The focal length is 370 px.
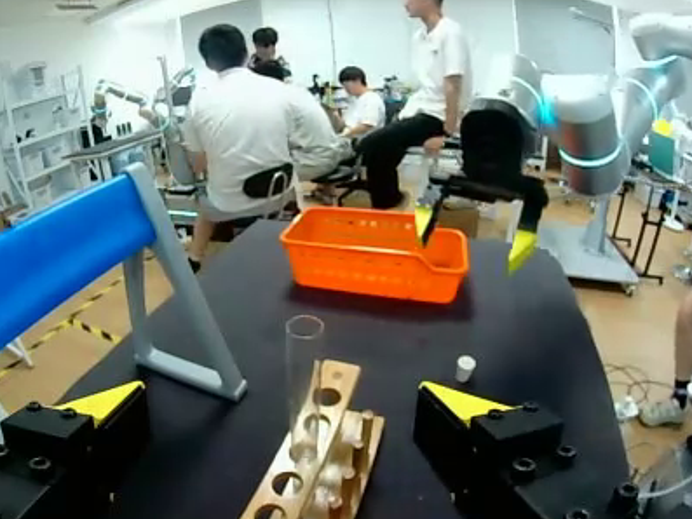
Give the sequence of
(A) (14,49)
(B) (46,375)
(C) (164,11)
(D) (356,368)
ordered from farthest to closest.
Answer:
(C) (164,11), (A) (14,49), (B) (46,375), (D) (356,368)

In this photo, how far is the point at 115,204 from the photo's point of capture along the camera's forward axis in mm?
269

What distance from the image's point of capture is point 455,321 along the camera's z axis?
20.66 inches

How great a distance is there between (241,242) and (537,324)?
0.59 metres

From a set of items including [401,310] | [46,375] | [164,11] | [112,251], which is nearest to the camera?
[112,251]

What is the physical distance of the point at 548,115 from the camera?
1.382 ft

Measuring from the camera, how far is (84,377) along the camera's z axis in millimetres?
394

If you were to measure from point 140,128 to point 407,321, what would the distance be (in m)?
4.13

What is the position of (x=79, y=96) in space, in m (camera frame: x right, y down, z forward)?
(-3.431, -2.205, 3.606)

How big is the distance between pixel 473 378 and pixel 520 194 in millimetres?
224

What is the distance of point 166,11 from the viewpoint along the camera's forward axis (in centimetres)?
425.5

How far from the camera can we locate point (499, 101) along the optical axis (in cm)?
32.5

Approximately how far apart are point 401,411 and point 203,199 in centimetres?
149.0

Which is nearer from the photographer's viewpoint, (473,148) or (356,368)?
(356,368)

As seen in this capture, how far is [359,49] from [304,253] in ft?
16.48

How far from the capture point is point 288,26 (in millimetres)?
4709

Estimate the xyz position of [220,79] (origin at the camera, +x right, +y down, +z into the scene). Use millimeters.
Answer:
(-518, -789, 1403)

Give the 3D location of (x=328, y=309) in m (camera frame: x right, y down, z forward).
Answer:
(-0.025, 0.075, 0.558)

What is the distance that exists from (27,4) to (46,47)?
37.76 inches

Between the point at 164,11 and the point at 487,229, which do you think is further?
the point at 164,11

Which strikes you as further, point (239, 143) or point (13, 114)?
point (13, 114)

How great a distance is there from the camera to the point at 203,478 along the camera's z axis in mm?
300

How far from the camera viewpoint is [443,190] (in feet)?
1.27
